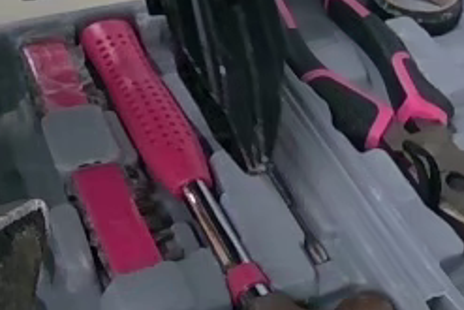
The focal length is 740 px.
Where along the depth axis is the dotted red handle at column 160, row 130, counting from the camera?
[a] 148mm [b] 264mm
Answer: b
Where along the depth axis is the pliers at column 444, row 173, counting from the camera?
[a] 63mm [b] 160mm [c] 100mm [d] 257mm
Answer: d
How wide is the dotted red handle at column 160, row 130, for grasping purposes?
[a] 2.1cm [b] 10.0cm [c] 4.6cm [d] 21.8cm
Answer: a
